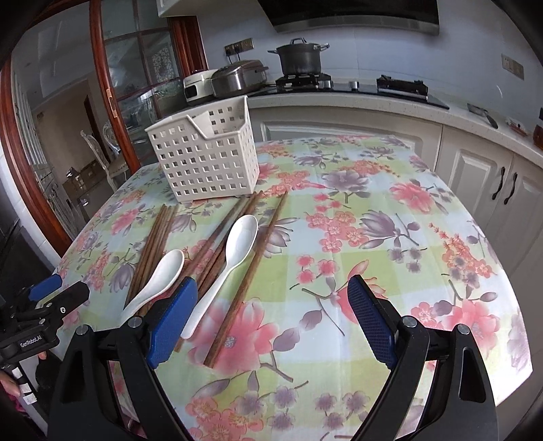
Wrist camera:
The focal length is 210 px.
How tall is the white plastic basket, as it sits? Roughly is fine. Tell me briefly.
It stands 14cm high.
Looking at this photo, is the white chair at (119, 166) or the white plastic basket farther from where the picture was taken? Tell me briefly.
the white chair
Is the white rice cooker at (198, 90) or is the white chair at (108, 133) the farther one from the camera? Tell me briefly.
My answer is the white chair.
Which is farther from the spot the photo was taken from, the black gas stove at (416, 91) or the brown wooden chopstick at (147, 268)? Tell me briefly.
It would be the black gas stove.
